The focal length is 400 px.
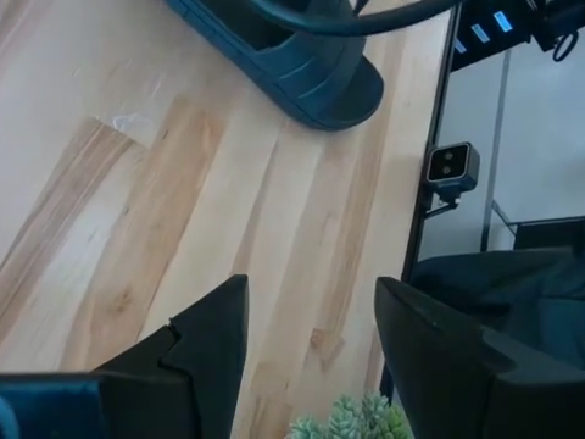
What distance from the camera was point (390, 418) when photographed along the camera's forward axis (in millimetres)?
246

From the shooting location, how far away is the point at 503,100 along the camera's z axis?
2.695 metres

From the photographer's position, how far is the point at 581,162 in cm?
350.0

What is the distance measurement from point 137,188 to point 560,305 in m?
0.807

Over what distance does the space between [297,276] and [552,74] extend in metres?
3.853

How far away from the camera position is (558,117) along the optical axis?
3.269 m

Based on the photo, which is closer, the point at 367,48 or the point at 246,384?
the point at 246,384

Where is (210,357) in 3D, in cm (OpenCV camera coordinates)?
(-1.4, 2.4, 6.7)

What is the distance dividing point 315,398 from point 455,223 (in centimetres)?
204.4

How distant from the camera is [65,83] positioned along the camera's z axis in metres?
0.230

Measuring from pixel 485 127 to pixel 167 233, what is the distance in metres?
2.634

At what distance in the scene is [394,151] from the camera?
16.70 inches

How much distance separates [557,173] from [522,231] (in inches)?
37.46

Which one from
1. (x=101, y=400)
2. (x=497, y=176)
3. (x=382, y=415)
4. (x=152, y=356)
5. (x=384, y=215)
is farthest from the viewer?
(x=497, y=176)

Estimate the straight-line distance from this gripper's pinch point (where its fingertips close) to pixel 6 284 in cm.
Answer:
18.3

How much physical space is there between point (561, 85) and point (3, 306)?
163.79 inches

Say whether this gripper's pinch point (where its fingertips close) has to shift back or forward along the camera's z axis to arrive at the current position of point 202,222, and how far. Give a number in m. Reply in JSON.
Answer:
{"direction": "forward", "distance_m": 0.167}

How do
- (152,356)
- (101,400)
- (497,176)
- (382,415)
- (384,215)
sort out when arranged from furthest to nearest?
1. (497,176)
2. (384,215)
3. (382,415)
4. (152,356)
5. (101,400)

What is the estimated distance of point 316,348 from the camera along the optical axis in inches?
12.92

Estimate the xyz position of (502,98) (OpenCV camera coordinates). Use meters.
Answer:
(1.405, -0.812, 2.684)

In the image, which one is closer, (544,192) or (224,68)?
(224,68)

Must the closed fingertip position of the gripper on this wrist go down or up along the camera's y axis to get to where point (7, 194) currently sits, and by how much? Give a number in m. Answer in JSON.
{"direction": "up", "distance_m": 0.034}

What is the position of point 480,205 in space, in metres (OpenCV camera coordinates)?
(1.109, -0.082, 2.365)

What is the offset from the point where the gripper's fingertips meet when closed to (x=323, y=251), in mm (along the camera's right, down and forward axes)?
(21, 8, 235)

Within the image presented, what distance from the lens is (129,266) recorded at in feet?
0.794

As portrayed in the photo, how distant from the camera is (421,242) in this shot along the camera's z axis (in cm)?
43.9
